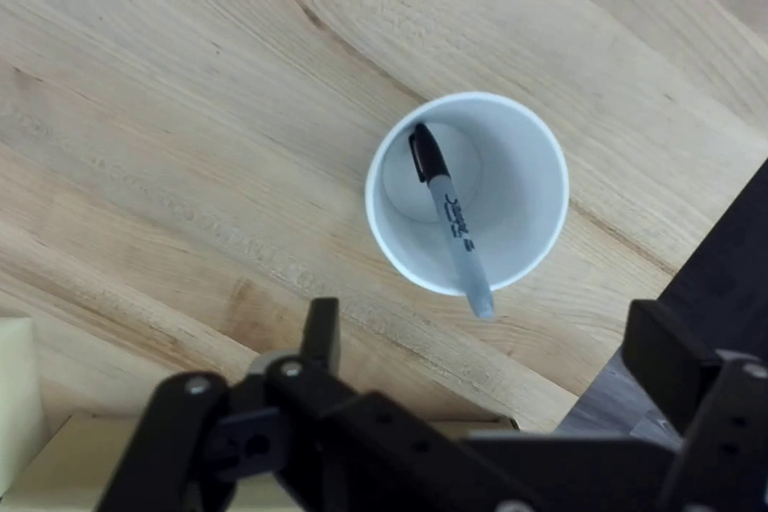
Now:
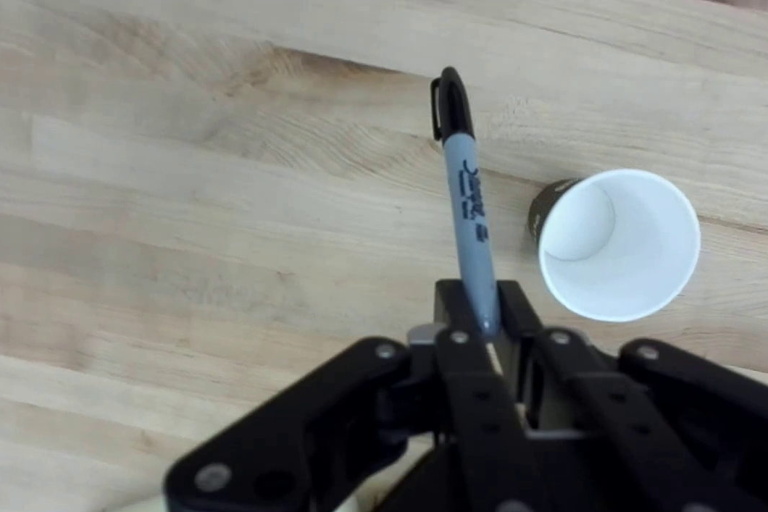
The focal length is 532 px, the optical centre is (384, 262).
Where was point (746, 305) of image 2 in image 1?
[570, 310]
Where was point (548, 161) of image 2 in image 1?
[419, 61]
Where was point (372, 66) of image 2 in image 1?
out of view
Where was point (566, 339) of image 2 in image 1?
on the gripper
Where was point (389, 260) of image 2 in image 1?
[183, 111]
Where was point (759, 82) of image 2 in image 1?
[667, 64]
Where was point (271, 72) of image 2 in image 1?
out of view
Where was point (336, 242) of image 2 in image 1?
[116, 59]
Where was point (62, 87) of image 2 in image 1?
out of view
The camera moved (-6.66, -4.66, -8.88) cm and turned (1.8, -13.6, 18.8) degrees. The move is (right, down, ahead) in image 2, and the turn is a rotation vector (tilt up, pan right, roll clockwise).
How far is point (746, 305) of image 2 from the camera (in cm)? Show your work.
Same point in image 1: (570, 310)
Lens distortion: small
Corrected for the turn = (570, 310) rotated by (-1.8, 13.6, -18.8) degrees = (736, 241)
Parallax in y = 241 − 305 = -64 px
Pixels from centre = 241 − 262 = -21 px
Depth = (focal length × move down − pixels from centre × move ahead) ÷ parallax = (532 × (-4.66) − (-21) × (-8.88)) ÷ (-64) = (-2479.12 − 186.48) ÷ (-64) = -2665.6 ÷ (-64) = 41.6 cm
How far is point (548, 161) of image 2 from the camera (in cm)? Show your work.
Same point in image 1: (419, 61)
Lens distortion: small
Corrected for the turn = (419, 61) rotated by (-1.8, 13.6, -18.8) degrees = (480, 53)
Parallax in y = 53 − 161 = -108 px
Pixels from centre = 53 − 262 = -209 px
Depth = (focal length × move down − pixels from centre × move ahead) ÷ parallax = (532 × (-4.66) − (-209) × (-8.88)) ÷ (-108) = (-2479.12 − 1855.92) ÷ (-108) = -4335.04 ÷ (-108) = 40.1 cm
